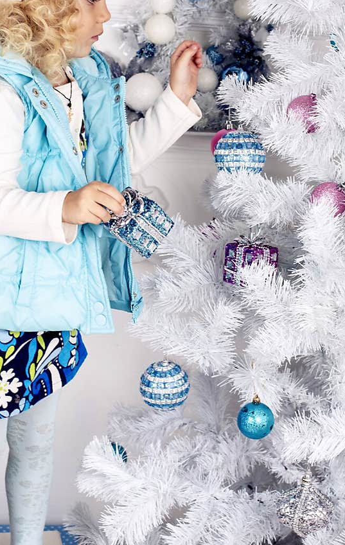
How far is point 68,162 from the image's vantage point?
1.30 metres

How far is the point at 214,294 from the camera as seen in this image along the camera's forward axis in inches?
59.4

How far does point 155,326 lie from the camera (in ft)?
4.95

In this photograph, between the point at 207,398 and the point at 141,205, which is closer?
the point at 141,205

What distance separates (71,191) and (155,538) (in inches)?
31.2

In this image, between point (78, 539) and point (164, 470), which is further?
point (78, 539)

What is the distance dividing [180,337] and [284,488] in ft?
1.24

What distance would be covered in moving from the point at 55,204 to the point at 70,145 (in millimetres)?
143

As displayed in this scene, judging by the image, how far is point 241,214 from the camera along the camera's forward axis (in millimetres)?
1566

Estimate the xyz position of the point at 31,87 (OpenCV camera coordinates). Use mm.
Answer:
(-207, -270, 1241)

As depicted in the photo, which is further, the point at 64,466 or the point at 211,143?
the point at 64,466

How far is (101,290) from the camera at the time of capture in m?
1.34

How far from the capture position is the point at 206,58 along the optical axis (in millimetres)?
1746

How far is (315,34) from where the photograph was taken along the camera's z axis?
144cm

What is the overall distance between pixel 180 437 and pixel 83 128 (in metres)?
0.61

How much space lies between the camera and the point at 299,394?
1508 mm

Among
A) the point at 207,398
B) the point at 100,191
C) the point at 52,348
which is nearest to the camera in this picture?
the point at 100,191

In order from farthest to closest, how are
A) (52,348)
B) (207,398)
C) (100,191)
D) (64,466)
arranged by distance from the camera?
(64,466) → (207,398) → (52,348) → (100,191)

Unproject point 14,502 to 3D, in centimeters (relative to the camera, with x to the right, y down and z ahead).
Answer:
(-28, 41, 158)

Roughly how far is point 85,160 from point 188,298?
0.30 meters

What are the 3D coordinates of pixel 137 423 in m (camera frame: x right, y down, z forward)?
(-0.07, 0.29, 1.69)

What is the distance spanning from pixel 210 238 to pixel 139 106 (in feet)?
1.05

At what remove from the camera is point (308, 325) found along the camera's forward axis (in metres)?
1.34
